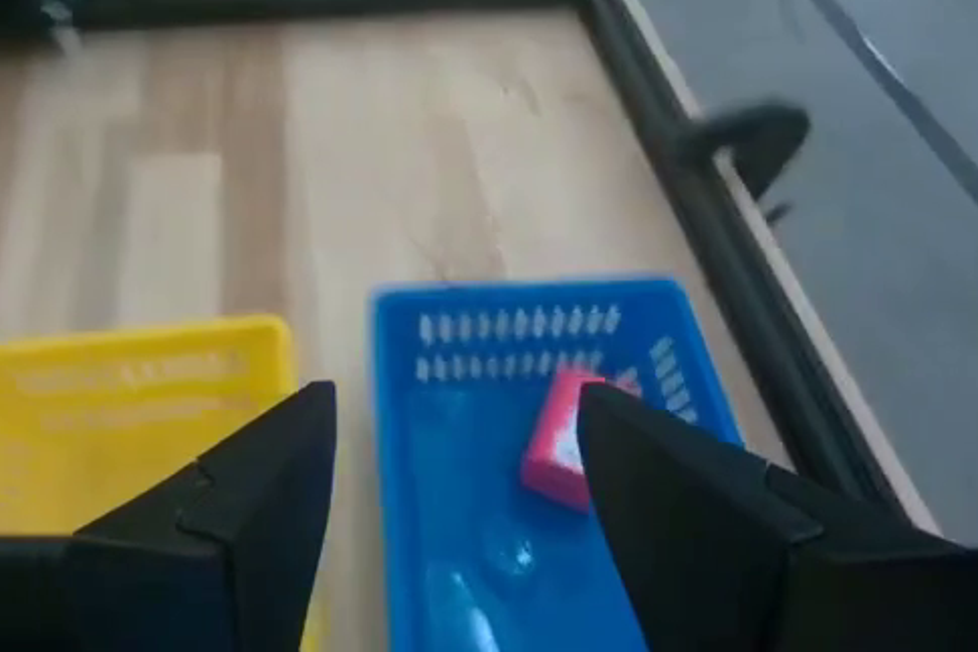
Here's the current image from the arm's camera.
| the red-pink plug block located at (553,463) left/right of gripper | right |
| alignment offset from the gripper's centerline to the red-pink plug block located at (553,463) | right by 4 cm and down by 8 cm |
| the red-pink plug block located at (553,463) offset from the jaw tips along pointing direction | 9 cm |
